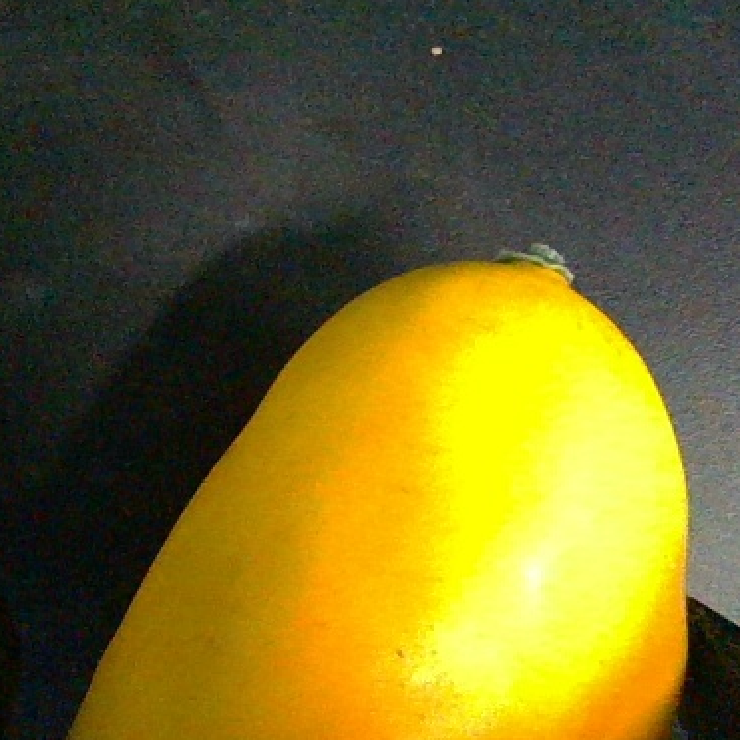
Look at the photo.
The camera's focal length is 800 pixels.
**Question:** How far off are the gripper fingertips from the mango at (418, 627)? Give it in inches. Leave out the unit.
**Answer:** 1.3

